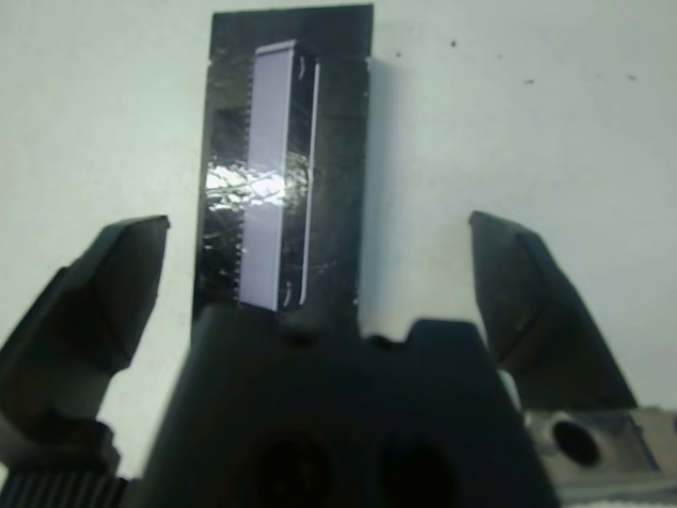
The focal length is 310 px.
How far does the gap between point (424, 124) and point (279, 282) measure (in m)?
0.083

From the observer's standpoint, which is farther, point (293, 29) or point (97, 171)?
point (97, 171)

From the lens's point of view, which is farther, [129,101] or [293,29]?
[129,101]

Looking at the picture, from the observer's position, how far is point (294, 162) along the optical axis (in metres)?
0.107

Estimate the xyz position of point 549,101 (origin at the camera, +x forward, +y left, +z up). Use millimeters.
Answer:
(119, -77, 55)

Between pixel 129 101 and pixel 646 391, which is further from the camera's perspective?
pixel 129 101

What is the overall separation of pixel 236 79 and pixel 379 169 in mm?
62

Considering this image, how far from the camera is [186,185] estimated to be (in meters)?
0.136

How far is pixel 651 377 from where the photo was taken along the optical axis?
110mm

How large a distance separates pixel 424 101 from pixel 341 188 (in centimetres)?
5.4

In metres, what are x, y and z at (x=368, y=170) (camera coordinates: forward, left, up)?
(0.127, -0.012, 0.034)

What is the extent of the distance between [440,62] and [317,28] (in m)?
0.050

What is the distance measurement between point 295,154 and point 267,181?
0.53 inches

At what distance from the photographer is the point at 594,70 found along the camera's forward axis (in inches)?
4.58

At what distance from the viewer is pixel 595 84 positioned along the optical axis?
0.381 feet

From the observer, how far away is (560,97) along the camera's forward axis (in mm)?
118

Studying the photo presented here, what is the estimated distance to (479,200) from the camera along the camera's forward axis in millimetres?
121

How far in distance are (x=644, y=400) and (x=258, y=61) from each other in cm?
17.8

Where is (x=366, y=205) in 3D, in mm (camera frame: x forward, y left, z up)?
(127, -11, 19)

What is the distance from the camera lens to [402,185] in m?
0.125

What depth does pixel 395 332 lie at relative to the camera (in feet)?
0.404
